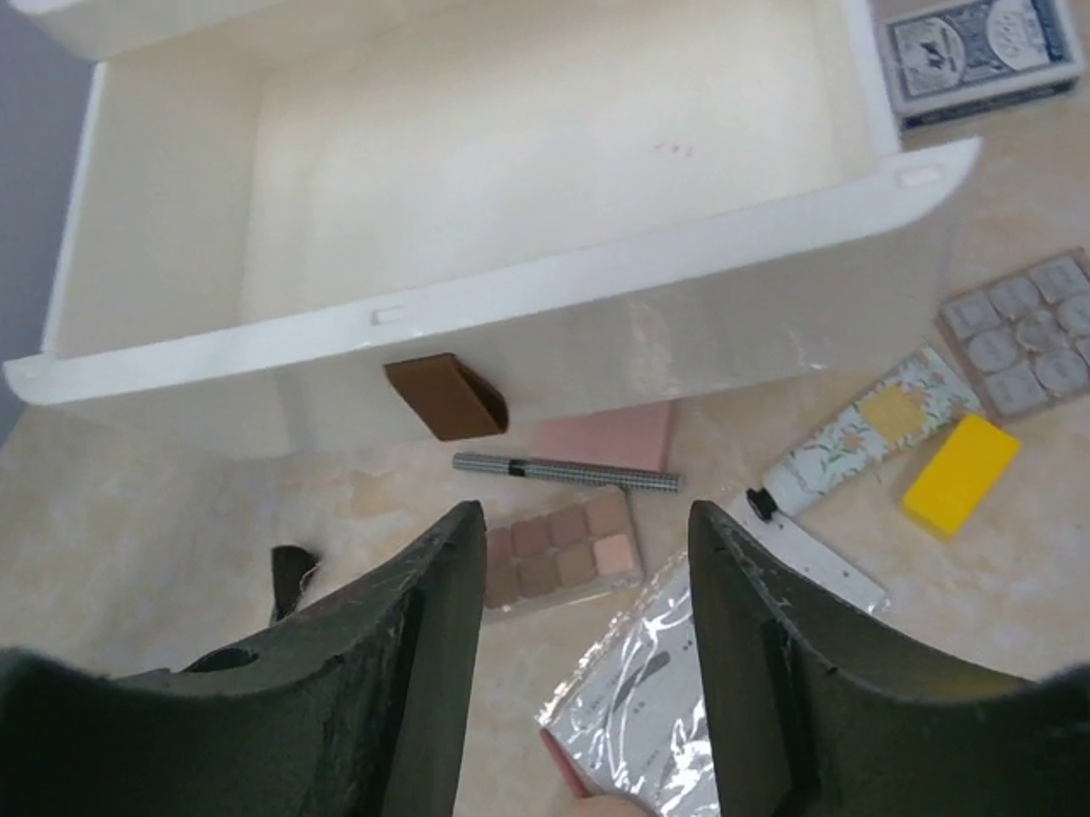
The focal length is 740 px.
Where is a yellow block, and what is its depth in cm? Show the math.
Pixel: (964, 468)
Opposite edges: (923, 525), (995, 428)
Size in pixels = sqrt((995 - 923)**2 + (525 - 428)**2) = 121 px
Real size ~ 5.2 cm
Distance from the camera = focal length * real size / size in pixels = 740 * 5.2 / 121 = 31.8 cm
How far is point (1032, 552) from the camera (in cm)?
31.6
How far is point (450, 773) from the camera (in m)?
0.110
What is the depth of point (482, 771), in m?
0.360
